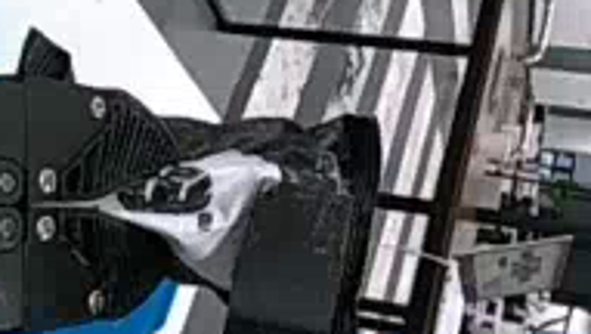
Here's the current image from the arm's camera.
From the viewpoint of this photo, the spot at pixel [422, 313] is 1.27 m away.
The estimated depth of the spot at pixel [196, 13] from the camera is 2.16 m.
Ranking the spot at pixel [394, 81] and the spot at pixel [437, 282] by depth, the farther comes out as the spot at pixel [394, 81].
